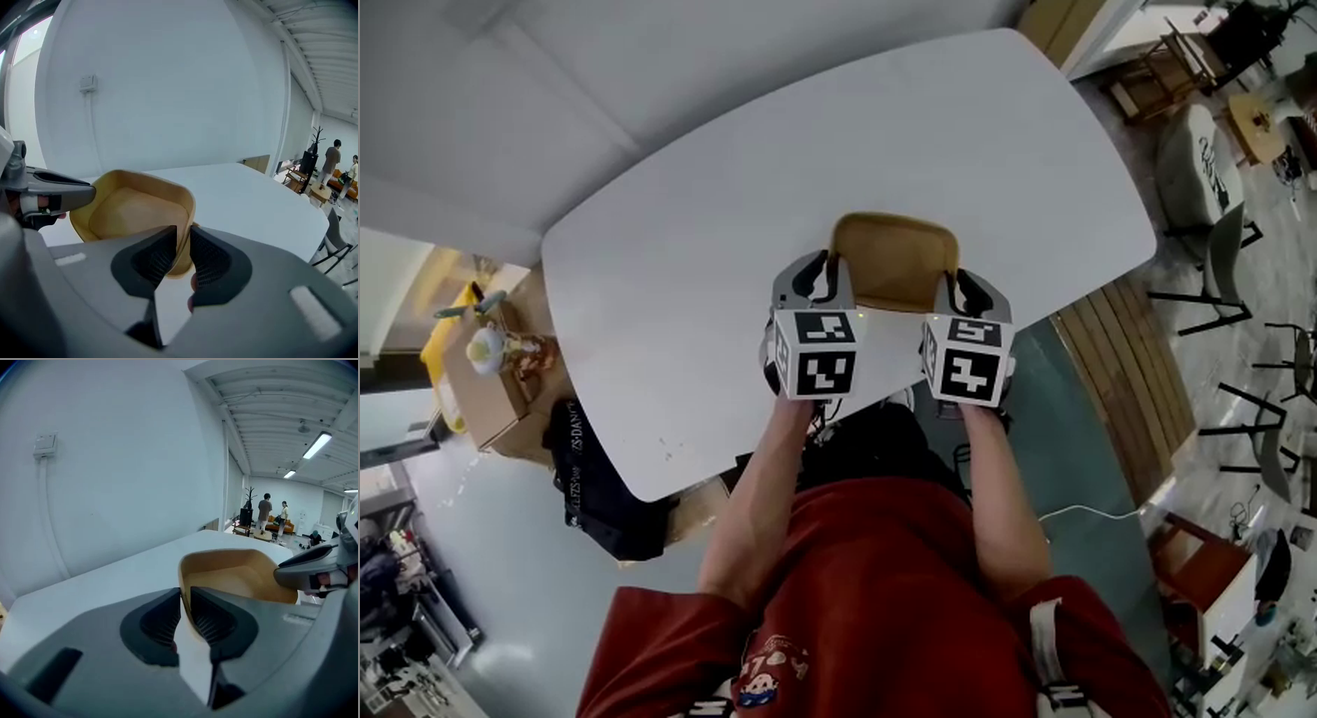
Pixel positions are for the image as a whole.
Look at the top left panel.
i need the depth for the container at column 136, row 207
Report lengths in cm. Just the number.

16.1

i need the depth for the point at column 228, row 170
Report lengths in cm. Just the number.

55.6

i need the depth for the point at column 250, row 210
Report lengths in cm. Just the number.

28.5

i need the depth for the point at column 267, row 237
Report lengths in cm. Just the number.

19.8

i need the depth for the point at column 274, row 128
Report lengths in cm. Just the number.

88.4

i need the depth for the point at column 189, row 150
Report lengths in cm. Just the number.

67.6

